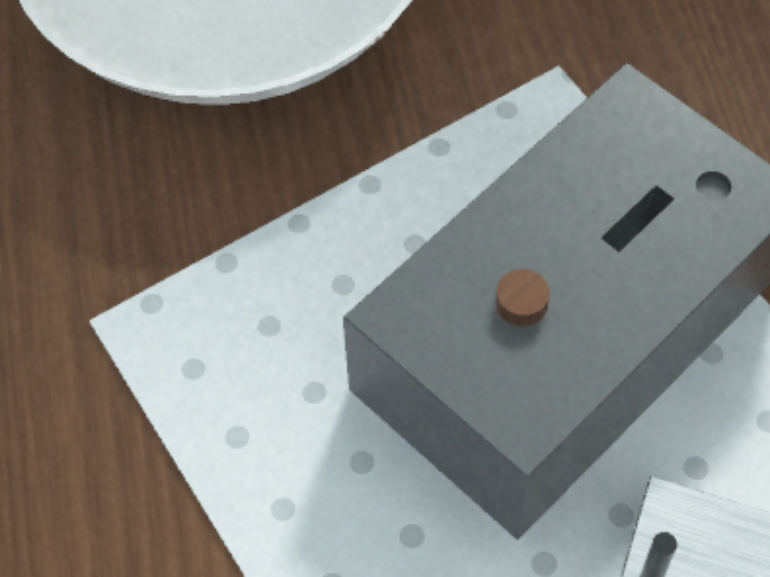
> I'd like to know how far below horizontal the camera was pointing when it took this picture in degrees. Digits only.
61
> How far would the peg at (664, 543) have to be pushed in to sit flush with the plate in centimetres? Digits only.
3.3
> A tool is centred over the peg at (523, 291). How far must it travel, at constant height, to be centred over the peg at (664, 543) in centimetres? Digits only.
8.7
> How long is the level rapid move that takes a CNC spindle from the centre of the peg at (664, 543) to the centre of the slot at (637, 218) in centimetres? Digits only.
10.9
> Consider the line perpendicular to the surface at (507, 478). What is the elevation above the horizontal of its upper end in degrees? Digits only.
0
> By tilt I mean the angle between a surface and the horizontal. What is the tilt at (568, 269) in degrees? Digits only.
0
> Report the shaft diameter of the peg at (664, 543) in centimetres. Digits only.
0.7
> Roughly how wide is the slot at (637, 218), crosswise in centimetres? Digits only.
0.8
